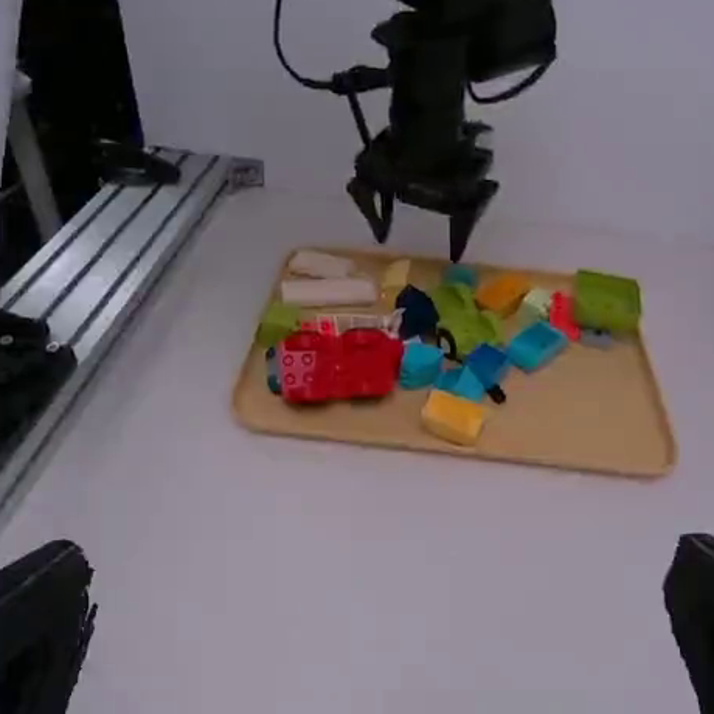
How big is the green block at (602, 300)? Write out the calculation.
Actual size: about 6.2 cm
Endpoints: (575, 297), (639, 306)
Size in the image = sqrt((639 - 575)^2 + (306 - 297)^2) = 65 px
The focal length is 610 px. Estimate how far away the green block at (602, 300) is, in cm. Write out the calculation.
Distance = focal length * actual size / size in the image = 610 * 6.2 / 65 = 58.2 cm
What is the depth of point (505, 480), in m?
0.49
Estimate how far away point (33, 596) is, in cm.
8.0
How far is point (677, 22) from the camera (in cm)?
62.2
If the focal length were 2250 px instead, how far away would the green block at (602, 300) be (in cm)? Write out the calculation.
Distance = focal length * actual size / size in the image = 2250 * 6.2 / 65 = 214.6 cm
